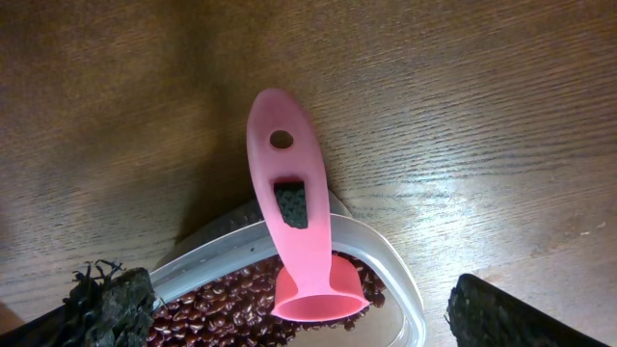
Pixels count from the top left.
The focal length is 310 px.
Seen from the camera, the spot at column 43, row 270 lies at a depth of 8 inches.
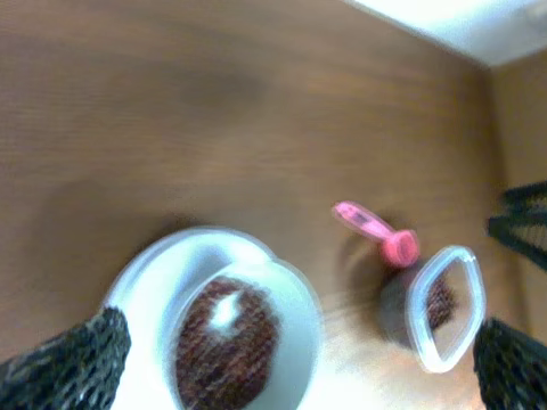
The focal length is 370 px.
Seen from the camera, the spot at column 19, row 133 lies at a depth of 10 inches.
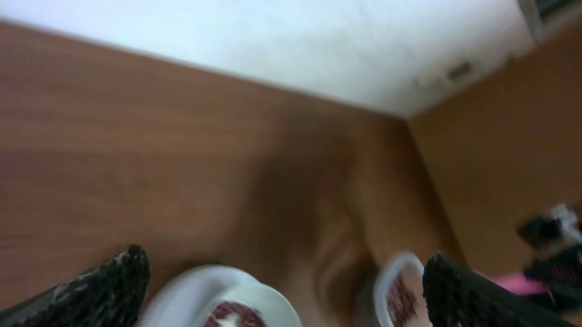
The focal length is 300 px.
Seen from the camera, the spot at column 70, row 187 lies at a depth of 11 inches.
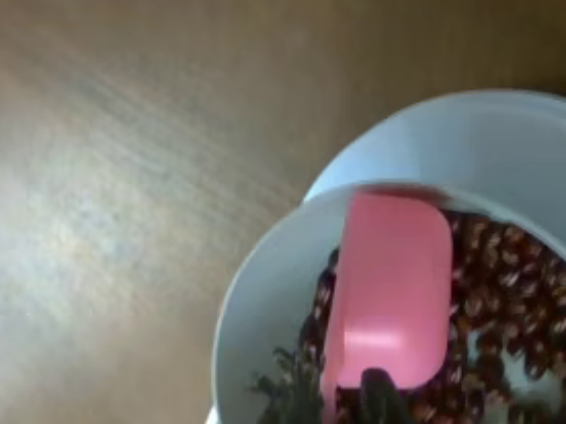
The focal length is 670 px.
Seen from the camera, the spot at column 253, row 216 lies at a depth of 11 inches.
